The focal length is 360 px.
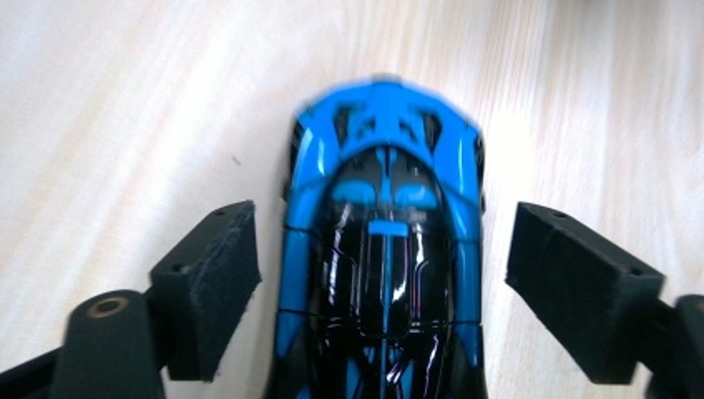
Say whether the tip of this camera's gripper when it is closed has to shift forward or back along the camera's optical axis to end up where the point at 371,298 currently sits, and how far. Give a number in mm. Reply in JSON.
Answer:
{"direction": "back", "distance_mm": 29}

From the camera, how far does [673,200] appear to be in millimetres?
143

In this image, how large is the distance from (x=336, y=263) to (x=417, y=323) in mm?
25

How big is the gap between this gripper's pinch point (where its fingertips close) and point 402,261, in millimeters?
26

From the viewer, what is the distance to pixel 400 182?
0.113 m

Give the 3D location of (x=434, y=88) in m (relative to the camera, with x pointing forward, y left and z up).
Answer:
(0.154, -0.036, 0.047)

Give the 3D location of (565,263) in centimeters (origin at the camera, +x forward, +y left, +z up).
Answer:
(7.1, -4.3, -1.3)

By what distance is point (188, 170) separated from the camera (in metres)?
0.141

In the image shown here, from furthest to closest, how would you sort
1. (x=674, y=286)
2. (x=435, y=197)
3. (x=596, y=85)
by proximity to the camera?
(x=596, y=85)
(x=674, y=286)
(x=435, y=197)

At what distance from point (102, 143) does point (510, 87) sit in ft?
0.563

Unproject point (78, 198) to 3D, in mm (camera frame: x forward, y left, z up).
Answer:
(137, 104, 0)

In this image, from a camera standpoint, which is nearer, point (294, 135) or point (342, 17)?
point (294, 135)

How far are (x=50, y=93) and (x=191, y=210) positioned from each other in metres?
0.081

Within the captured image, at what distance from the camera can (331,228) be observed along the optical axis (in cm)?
10.8

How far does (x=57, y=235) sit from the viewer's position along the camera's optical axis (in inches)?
5.25

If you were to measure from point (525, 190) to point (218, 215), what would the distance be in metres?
0.116

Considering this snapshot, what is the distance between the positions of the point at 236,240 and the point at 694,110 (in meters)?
0.195

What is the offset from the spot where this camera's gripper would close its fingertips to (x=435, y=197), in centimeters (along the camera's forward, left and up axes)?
(0.1, -1.6, 0.7)

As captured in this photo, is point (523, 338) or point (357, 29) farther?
point (357, 29)

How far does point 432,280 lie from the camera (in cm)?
8.8

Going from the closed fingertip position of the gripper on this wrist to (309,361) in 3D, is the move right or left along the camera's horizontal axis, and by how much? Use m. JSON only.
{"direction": "left", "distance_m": 0.020}

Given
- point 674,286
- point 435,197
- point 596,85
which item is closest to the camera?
point 435,197

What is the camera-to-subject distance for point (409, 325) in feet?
0.270

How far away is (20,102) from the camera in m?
0.147

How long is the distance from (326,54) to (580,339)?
0.452 ft

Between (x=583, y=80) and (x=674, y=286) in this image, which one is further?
(x=583, y=80)

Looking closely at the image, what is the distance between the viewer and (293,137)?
0.124 m
